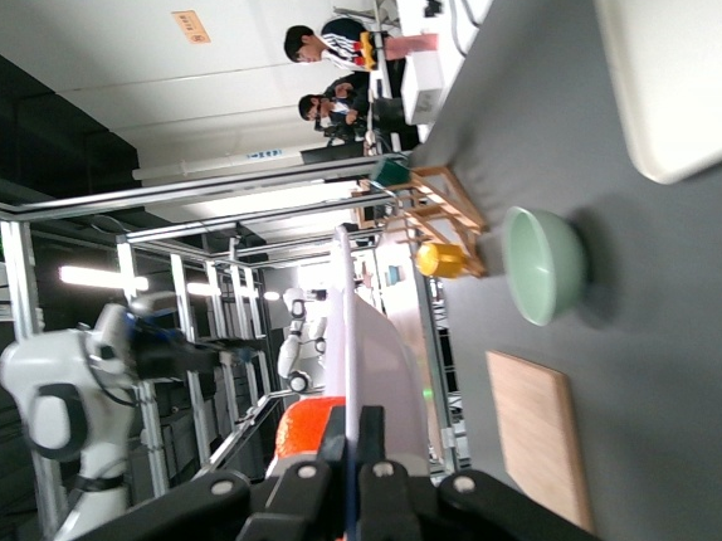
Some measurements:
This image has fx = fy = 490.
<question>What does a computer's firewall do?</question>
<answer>Blocks unwanted network traffic</answer>
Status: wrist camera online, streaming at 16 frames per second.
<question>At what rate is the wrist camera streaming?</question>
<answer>The wrist camera is streaming at 16 frames per second.</answer>
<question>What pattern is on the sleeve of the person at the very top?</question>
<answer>White stripes on dark fabric</answer>
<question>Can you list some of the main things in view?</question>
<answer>Green bowl, wooden board, wooden rack, yellow cup, white tray, robot arms, metal frame, two people</answer>
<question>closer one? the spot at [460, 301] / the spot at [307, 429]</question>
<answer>spot at [307, 429]</answer>
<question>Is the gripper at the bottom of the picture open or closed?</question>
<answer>It is closed around a thin, pale object.</answer>
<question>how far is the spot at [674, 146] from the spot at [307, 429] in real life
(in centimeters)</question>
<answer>33.2</answer>
